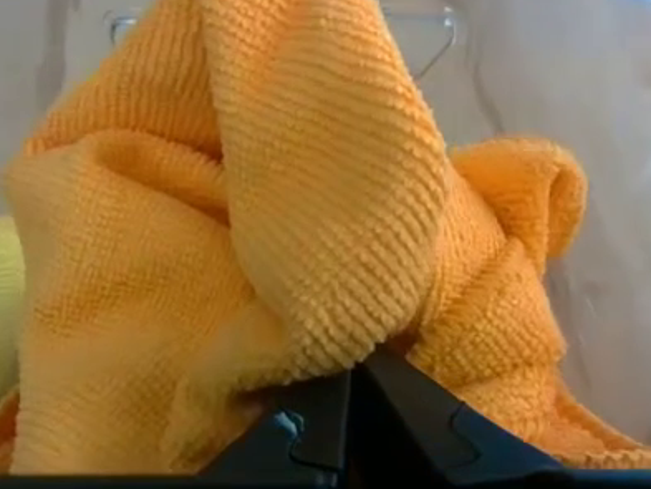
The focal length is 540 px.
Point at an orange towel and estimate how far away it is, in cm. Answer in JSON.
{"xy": [262, 229], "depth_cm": 8.8}
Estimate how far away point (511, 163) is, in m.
0.124
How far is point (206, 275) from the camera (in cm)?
10.0
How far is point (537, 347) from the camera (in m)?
0.102
